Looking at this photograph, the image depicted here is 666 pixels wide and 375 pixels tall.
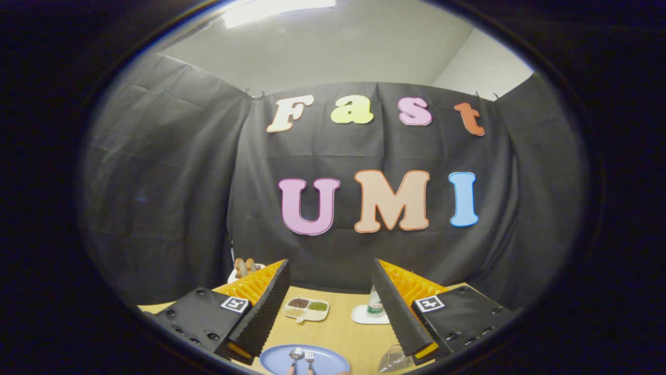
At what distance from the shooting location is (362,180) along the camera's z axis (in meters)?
0.75

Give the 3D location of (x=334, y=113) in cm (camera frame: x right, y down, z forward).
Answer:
(-1.4, -49.5, 82.1)

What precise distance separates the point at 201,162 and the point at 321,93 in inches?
32.41

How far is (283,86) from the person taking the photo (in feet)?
5.24

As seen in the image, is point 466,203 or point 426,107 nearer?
point 466,203

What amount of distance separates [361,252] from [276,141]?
0.79 m

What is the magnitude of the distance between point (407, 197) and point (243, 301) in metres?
0.74

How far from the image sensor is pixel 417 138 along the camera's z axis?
28.40 inches

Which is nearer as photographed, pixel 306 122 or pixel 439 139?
pixel 439 139

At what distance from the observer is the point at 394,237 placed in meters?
0.70

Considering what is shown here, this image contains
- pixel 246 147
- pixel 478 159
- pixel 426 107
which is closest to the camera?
pixel 478 159

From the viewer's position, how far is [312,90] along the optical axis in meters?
0.87

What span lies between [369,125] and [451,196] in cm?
56.3

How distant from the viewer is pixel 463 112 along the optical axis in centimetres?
65.0

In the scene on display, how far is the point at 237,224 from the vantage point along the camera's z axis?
83.7 centimetres

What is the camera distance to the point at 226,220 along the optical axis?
2.767ft

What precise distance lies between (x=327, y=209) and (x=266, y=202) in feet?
1.07

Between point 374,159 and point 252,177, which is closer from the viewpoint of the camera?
point 374,159

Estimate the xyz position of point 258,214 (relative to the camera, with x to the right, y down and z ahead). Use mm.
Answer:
(-409, 119, 818)

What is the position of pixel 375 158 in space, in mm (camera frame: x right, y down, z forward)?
(180, -191, 756)

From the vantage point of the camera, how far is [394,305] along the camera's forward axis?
3.06 inches

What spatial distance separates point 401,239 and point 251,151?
959 mm

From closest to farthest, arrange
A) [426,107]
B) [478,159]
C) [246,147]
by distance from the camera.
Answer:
[478,159], [426,107], [246,147]
